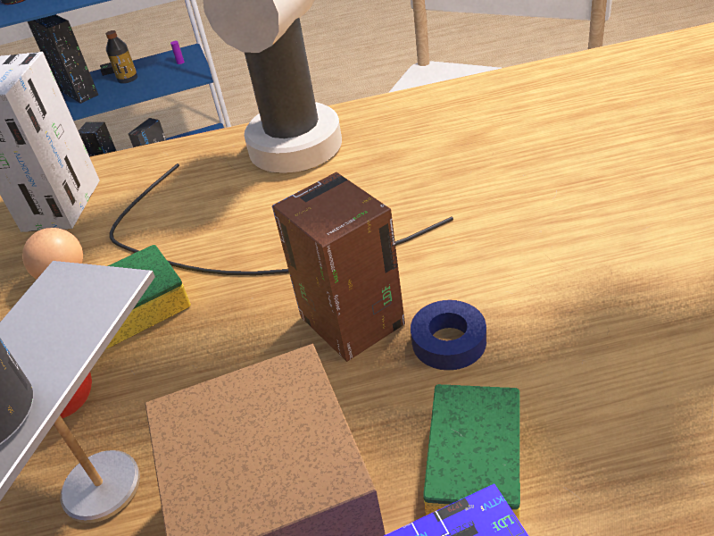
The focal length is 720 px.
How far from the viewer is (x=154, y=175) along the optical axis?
2.863ft

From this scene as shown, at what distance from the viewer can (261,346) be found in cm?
63.6

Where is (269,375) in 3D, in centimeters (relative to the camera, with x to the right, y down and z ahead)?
(-5.8, 7.2, 48.0)

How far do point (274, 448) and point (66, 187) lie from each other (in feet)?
1.638

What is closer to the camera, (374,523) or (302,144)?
(374,523)

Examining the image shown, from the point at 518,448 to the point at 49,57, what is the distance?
2.024 m

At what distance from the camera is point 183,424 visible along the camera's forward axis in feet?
1.503

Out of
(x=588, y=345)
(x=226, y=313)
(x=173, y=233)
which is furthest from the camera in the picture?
(x=173, y=233)

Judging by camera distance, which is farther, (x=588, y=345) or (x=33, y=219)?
(x=33, y=219)

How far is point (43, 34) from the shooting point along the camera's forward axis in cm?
200.9

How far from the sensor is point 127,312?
0.485 meters

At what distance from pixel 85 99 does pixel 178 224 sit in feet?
4.966

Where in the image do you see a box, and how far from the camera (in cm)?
(40,148), 75.5 cm

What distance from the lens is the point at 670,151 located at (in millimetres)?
772

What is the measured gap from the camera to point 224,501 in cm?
41.3

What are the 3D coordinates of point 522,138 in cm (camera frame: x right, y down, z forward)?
(19.1, -15.0, 82.9)

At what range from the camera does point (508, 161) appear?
79.8 centimetres

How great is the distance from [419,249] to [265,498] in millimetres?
350
